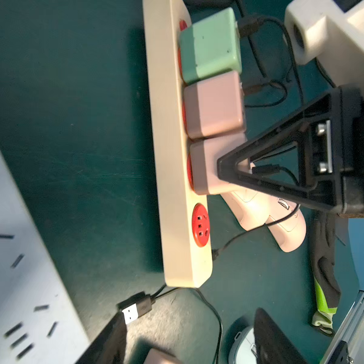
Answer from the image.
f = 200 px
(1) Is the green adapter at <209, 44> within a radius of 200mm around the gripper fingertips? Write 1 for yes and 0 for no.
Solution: 1
